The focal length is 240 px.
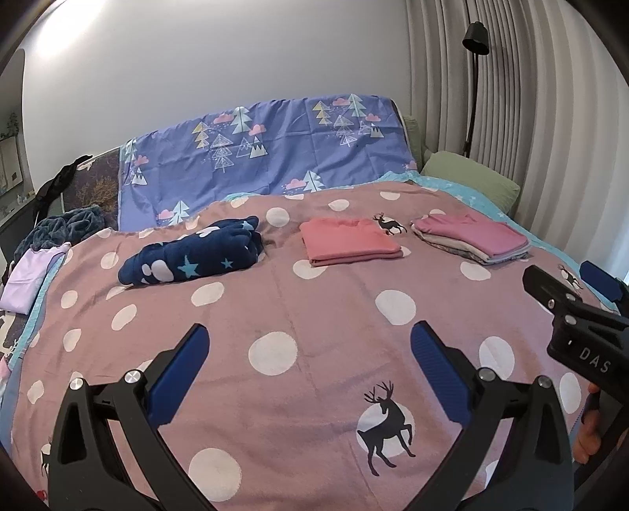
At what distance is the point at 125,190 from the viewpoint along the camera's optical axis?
86.2cm

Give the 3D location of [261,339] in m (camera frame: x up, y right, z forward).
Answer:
(-0.122, -0.074, 0.337)

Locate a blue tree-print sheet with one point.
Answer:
(267, 153)

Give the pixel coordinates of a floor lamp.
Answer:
[475,39]

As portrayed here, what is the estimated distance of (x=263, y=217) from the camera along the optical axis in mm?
705

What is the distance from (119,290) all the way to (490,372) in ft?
2.390

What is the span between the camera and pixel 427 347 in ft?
0.305

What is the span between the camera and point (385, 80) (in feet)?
3.896

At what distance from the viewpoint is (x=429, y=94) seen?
113.4cm

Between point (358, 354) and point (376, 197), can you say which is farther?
point (376, 197)

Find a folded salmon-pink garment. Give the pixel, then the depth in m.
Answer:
(350,243), 0.519 m

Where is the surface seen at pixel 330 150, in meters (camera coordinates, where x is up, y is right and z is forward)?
(0.506, 0.091, 1.083)

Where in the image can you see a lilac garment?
(27,279)

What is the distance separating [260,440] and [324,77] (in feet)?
4.942

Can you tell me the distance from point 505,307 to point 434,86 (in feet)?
4.658

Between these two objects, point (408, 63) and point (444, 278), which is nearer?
point (444, 278)

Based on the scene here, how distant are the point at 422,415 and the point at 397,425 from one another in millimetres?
32

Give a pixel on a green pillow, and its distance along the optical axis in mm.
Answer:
[471, 177], 883 mm

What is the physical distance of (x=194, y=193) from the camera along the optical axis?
97.0cm

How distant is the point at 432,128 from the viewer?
49.22 inches

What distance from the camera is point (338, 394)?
0.844 feet

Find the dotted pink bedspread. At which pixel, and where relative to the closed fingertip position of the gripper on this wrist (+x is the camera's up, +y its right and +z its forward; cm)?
(314,314), offset (-5.5, 0.5, 23.6)

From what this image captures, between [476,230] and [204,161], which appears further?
[204,161]
